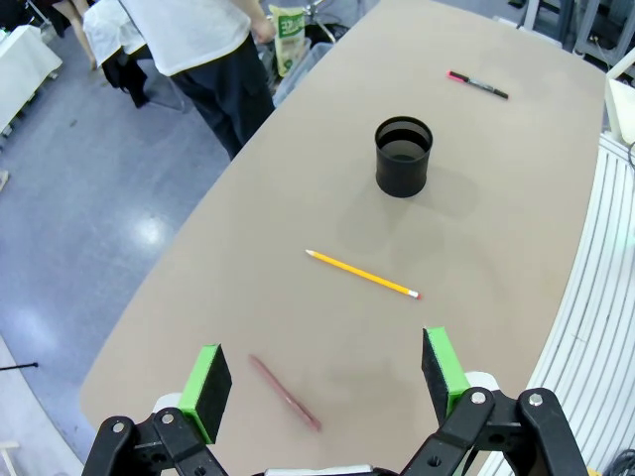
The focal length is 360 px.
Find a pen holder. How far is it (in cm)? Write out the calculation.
Location: (402, 138)
Edges: (377, 156), (428, 156)
Span in pixels = 428 - 377 = 51 px
Real span ≈ 7.1 cm
Depth = focal length * real span / span in pixels = 360 * 7.1 / 51 = 50.1 cm
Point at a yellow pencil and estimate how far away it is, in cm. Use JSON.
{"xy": [324, 258], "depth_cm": 53.8}
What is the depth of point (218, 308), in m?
0.54
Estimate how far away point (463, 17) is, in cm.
71.1
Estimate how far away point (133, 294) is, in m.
1.65
